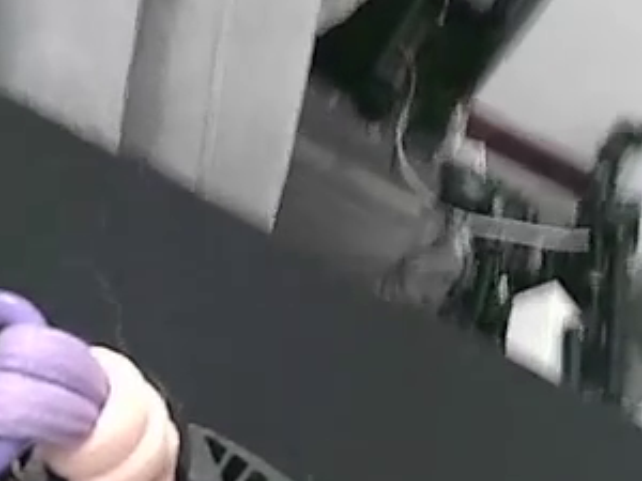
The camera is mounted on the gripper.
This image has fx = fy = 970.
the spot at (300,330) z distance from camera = 14 in
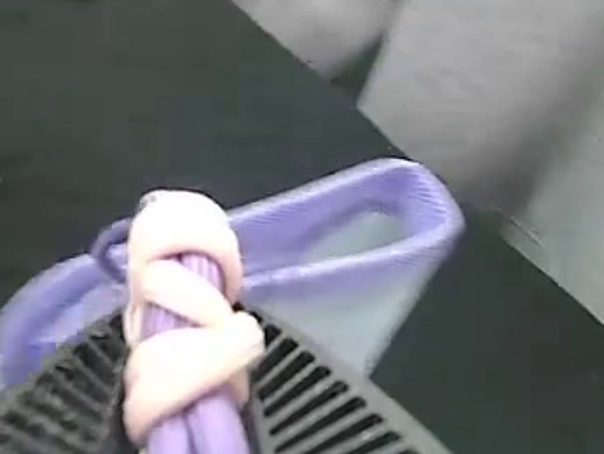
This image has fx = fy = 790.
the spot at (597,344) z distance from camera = 19 in
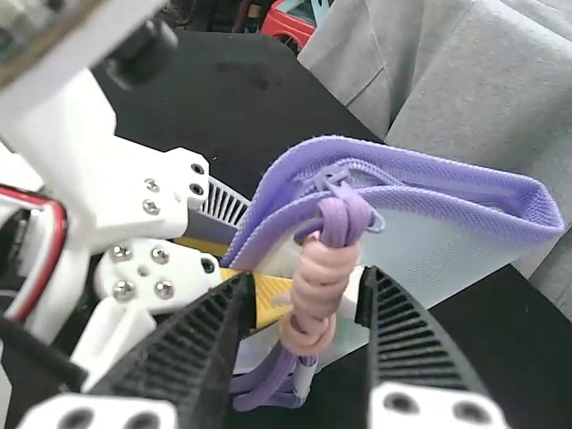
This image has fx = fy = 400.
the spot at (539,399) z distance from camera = 13 in
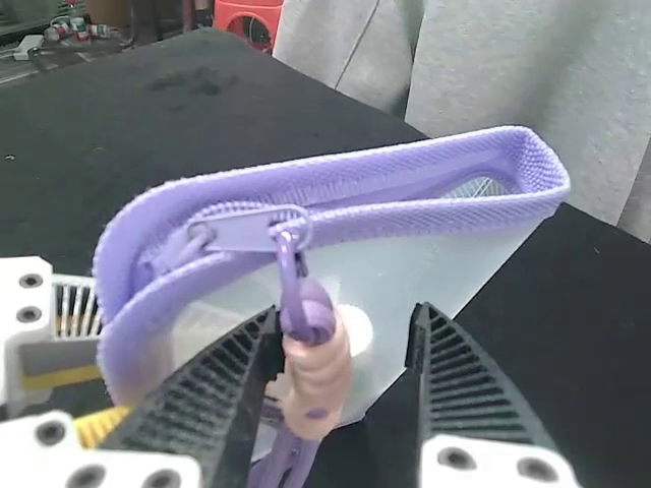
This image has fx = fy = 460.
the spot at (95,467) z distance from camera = 3 in
